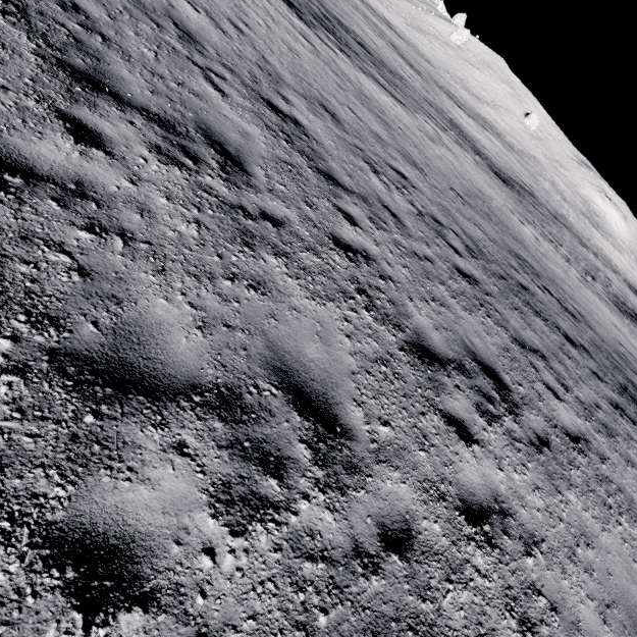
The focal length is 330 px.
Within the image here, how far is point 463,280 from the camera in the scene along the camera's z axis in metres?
7.85

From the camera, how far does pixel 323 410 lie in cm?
333

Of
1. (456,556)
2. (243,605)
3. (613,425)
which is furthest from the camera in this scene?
(613,425)

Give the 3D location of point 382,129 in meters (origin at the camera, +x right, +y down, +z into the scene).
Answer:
(2.39, -7.03, 12.15)

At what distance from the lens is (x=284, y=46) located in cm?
1096

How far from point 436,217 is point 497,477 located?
293 inches

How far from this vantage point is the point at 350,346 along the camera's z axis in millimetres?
4135

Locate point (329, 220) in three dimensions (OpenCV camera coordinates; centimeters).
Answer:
(20, -172, 574)

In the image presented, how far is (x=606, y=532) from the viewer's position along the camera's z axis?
5.07 metres

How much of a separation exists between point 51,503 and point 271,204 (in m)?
4.26

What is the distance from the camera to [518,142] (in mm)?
58098

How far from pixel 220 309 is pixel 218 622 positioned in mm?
2383

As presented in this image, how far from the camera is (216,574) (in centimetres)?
209

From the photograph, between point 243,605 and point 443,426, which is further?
point 443,426

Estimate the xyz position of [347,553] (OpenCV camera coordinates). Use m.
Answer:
(0.23, 1.91, 2.64)

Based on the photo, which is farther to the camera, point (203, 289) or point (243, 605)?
point (203, 289)

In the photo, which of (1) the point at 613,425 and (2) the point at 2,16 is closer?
(2) the point at 2,16

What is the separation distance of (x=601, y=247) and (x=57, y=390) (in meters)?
63.7

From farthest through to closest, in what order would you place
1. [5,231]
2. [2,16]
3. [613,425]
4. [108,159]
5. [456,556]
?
1. [613,425]
2. [2,16]
3. [108,159]
4. [456,556]
5. [5,231]

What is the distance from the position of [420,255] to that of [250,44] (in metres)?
7.54

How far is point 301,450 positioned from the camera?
2.93 m

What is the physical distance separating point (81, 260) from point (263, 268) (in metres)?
1.84

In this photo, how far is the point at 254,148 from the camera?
5.68 metres
